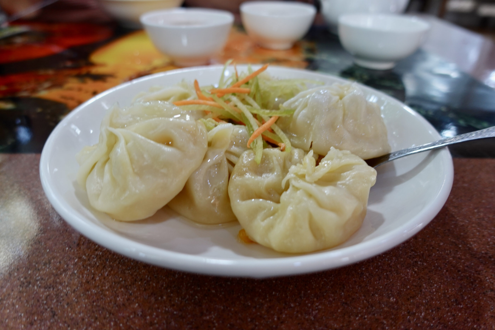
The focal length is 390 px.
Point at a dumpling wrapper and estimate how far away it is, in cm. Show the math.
Location: (301, 198)
Opposite edges: (230, 201), (368, 195)
Apparent size = sqrt((368 - 230)^2 + (201 - 195)^2) = 138 px
Actual size: about 7.4 cm
Depth = focal length * actual size / apparent size = 390 * 7.4 / 138 = 20.9 cm
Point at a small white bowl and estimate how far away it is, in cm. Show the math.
Location: (189, 33)
Opposite edges: (146, 31), (227, 34)
Apparent size = sqrt((227 - 146)^2 + (34 - 31)^2) = 81 px
Actual size: about 9.1 cm
Depth = focal length * actual size / apparent size = 390 * 9.1 / 81 = 43.8 cm
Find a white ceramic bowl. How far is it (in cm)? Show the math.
Location: (380, 37)
Opposite edges: (339, 38), (423, 35)
Apparent size = sqrt((423 - 339)^2 + (38 - 35)^2) = 84 px
Actual size: about 9.7 cm
Depth = focal length * actual size / apparent size = 390 * 9.7 / 84 = 45.0 cm
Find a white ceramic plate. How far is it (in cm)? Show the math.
Location: (221, 244)
Opposite edges: (45, 190), (446, 196)
Apparent size = sqrt((446 - 45)^2 + (196 - 190)^2) = 401 px
Actual size: about 21.8 cm
Depth = focal length * actual size / apparent size = 390 * 21.8 / 401 = 21.2 cm
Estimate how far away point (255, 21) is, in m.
0.505
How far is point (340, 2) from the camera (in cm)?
56.8
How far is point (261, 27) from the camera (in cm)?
50.4
